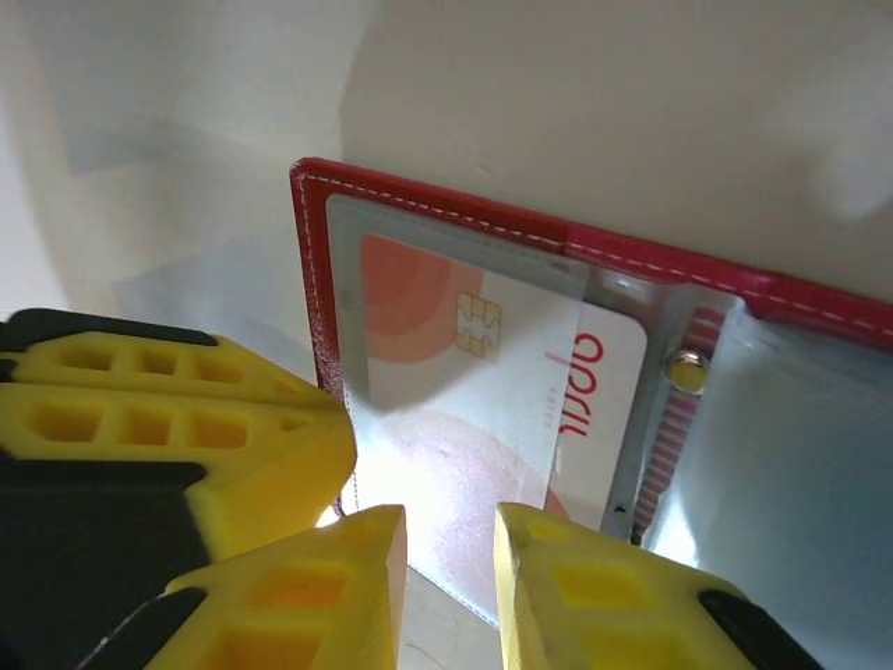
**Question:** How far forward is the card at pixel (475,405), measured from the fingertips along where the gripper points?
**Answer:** approx. 1.8 cm

